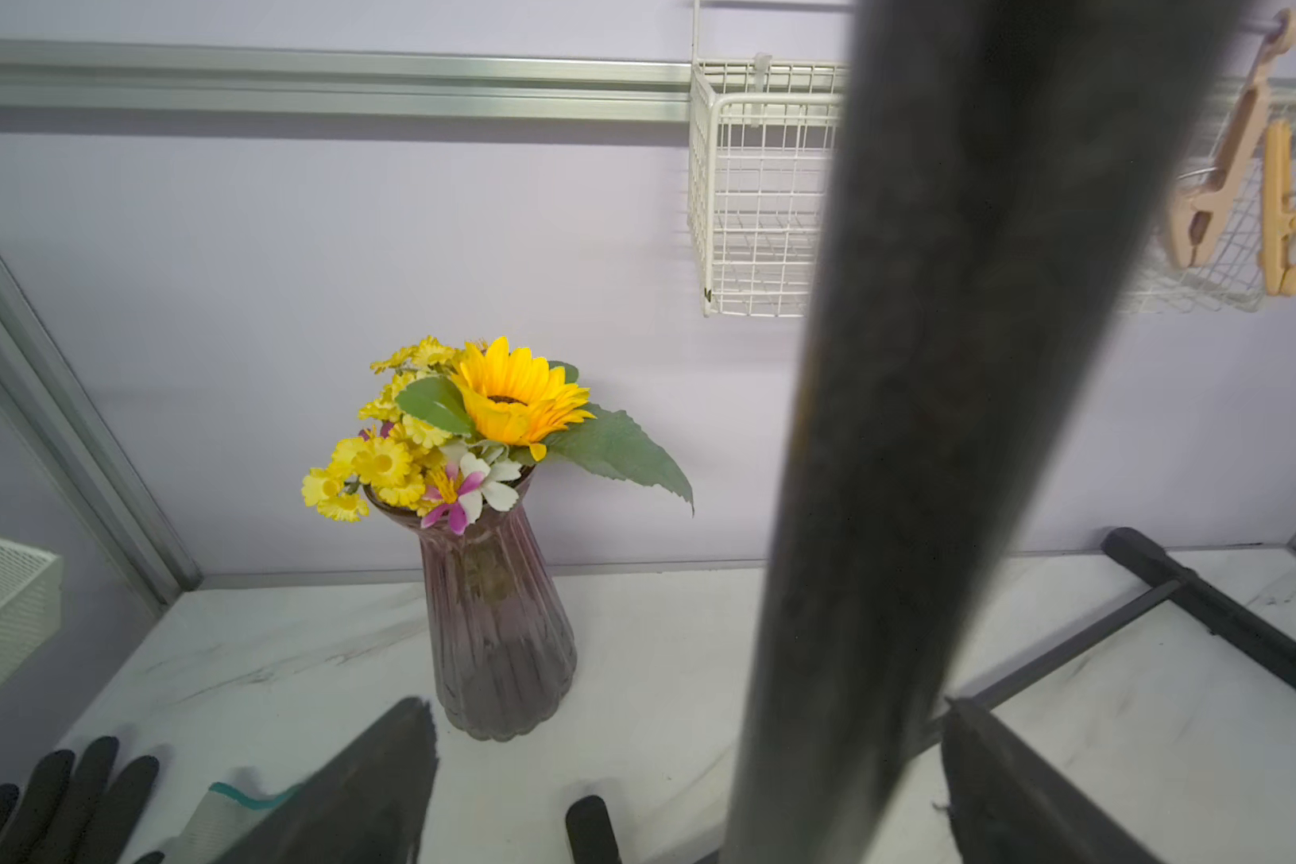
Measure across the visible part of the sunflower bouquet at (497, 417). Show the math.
Actual size: about 8.4 cm
Opposite edges: (496, 510), (498, 339)
Apparent size = sqrt((498 - 496)^2 + (510 - 339)^2) = 171 px
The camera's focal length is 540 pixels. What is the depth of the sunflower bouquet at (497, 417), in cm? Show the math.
Depth = focal length * actual size / apparent size = 540 * 8.4 / 171 = 26.5 cm
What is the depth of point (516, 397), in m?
0.279
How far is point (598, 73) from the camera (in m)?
0.314
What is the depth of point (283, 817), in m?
0.066
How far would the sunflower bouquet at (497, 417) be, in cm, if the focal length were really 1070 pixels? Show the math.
Depth = focal length * actual size / apparent size = 1070 * 8.4 / 171 = 52.6 cm
